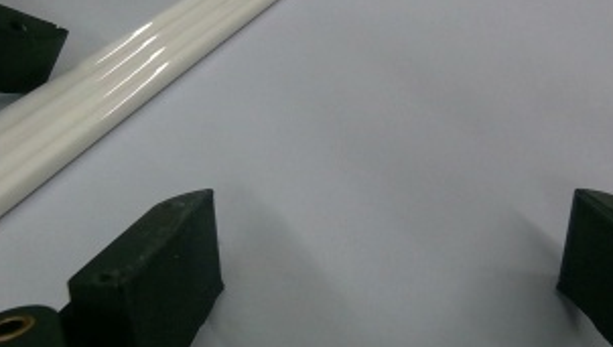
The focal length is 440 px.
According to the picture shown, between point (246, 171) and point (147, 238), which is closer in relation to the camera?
point (147, 238)

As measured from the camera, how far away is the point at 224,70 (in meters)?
0.14

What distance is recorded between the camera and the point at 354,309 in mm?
97

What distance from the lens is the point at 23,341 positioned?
0.06m

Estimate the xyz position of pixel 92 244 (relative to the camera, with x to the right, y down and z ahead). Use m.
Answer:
(-0.051, 0.017, 0.112)

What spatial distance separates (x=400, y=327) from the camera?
3.71 inches

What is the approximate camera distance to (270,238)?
0.11 metres

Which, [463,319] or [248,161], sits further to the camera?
[248,161]

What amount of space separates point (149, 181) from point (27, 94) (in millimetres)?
47

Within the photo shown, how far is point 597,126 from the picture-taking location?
0.12m

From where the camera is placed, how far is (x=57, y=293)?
10.6 cm

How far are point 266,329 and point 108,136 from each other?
0.07 metres

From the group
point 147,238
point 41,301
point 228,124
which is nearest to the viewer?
point 147,238

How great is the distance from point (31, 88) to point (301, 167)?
3.18 inches

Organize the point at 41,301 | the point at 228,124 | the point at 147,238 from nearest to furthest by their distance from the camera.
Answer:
the point at 147,238 → the point at 41,301 → the point at 228,124

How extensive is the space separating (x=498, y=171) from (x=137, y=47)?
11.2 cm

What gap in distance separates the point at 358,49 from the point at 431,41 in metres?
0.02

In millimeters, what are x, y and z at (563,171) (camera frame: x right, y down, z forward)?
(67, -1, 109)

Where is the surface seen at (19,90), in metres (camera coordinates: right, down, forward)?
(-0.079, -0.023, 0.131)

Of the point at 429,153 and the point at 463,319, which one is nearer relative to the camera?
the point at 463,319

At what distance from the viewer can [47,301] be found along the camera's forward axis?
0.10 m

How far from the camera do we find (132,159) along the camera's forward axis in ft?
0.40

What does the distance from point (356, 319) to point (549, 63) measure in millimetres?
96
